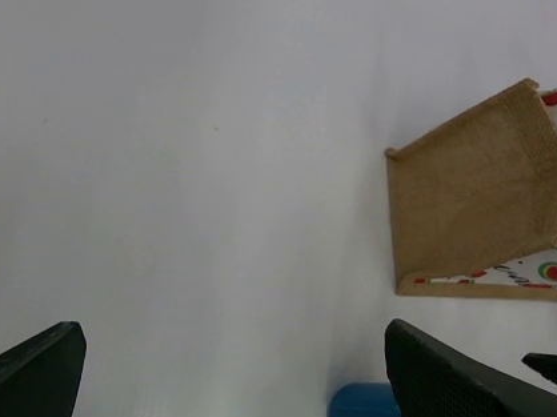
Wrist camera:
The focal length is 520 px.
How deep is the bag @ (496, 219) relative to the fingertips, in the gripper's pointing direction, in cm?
19.4 cm

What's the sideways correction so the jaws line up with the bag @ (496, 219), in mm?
Right by 197 mm

